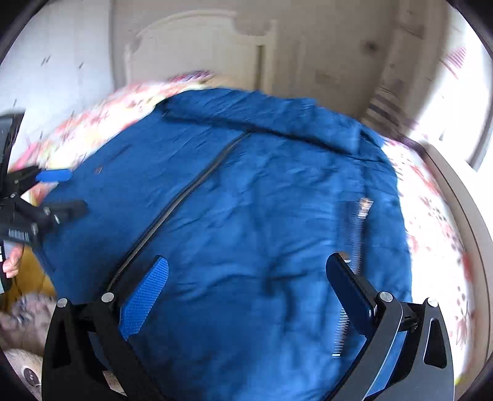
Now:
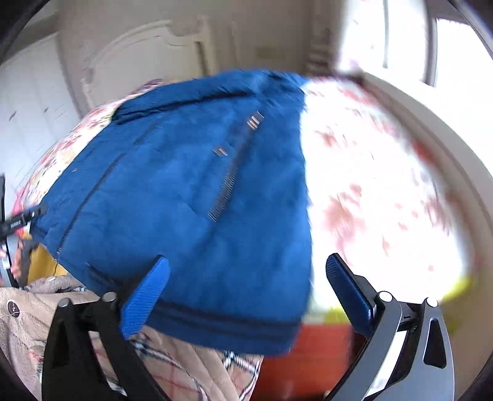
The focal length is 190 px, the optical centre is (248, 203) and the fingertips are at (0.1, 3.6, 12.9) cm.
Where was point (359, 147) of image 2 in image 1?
[432, 256]
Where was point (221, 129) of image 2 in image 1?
[331, 210]
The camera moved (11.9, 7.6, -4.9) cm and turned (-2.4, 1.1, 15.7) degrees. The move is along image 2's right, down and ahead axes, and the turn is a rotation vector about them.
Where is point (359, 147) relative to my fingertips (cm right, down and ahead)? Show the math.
Match in image 1: (432, 256)
Lens distortion: too large to triangulate
Depth by eye ~ 22.0 cm
Right of the camera ~ 15.3 cm
Down from the camera ~ -7.8 cm
From the fingertips = (right, down, depth) - fingertips = (15.3, -7.8, 22.0) - (0.1, 3.6, 12.9) = (15.2, -11.4, 9.1) cm
Is that point where the fingertips would close? no
